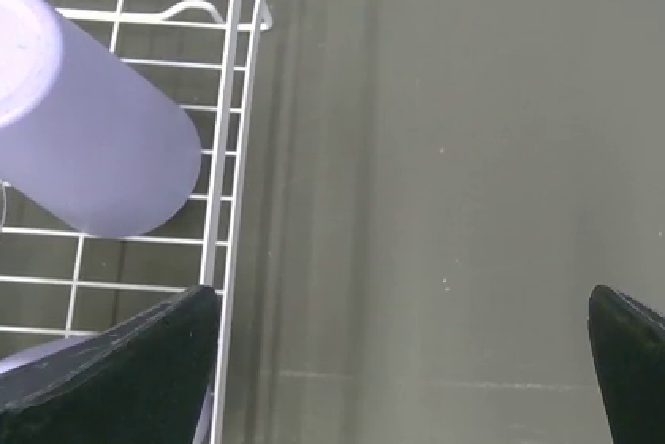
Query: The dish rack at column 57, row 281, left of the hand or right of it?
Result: left
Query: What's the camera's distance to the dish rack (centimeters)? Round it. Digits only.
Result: 37
